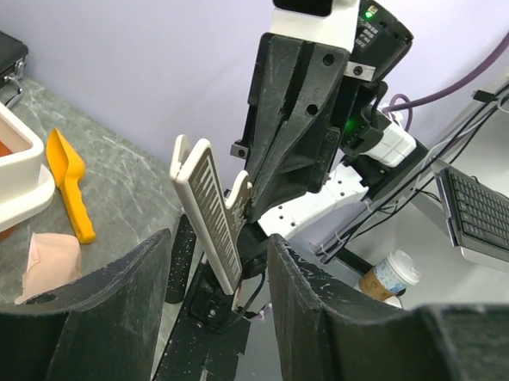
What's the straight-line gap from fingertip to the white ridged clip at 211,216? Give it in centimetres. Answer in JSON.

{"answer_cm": 1.3}

